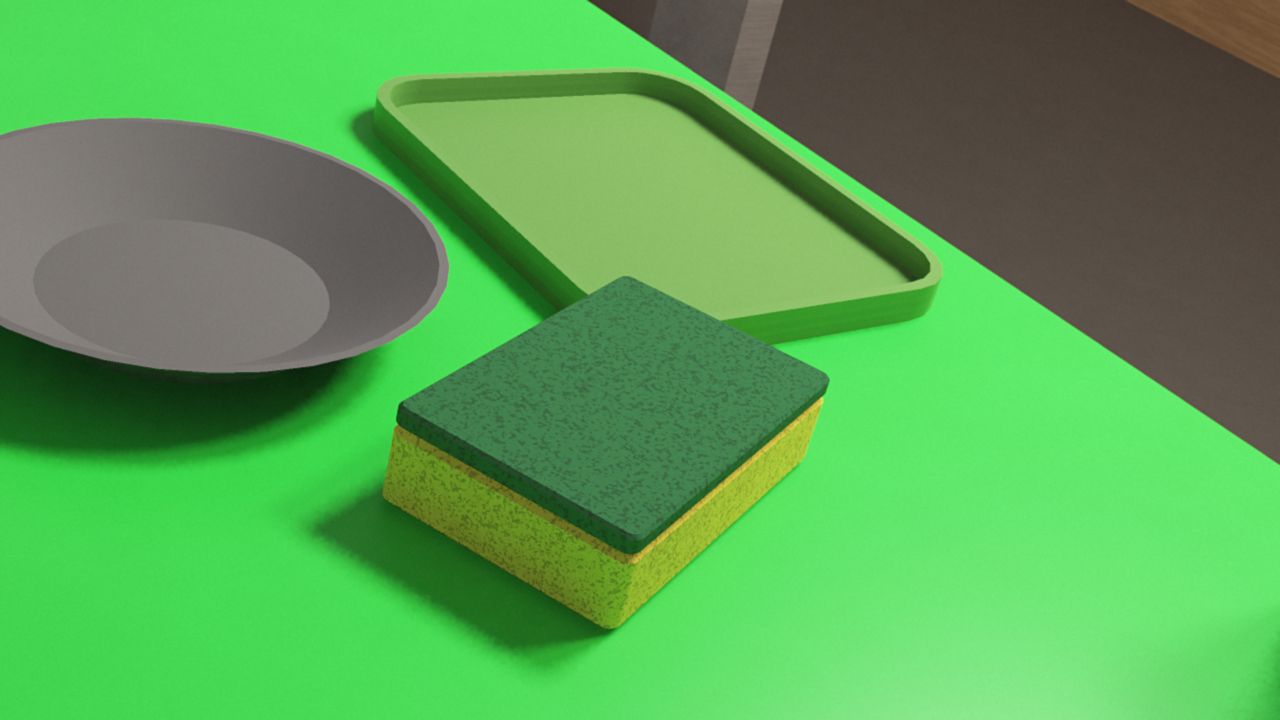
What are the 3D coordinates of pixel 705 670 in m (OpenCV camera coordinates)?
(0.015, 0.073, 0.376)

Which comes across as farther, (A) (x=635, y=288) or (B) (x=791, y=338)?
(B) (x=791, y=338)

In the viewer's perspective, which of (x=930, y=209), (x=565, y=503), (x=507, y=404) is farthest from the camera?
(x=930, y=209)

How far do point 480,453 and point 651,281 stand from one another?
0.548 feet

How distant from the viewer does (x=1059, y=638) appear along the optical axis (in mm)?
419

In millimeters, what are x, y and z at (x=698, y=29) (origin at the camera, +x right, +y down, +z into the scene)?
(75, -421, 2028)

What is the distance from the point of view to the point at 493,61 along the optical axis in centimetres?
68.2

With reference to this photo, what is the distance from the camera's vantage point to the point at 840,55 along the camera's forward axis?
2792 millimetres

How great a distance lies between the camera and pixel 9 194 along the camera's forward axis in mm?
464

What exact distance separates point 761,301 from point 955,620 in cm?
15.8

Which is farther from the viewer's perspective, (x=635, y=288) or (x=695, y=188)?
(x=695, y=188)

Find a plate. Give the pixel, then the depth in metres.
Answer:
(205, 250), 0.482 metres

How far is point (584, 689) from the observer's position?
361 millimetres

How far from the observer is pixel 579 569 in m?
0.375

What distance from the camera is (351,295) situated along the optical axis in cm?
47.3

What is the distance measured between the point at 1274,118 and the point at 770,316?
2852 millimetres

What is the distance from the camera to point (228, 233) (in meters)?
0.494

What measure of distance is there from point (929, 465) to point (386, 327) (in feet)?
0.549
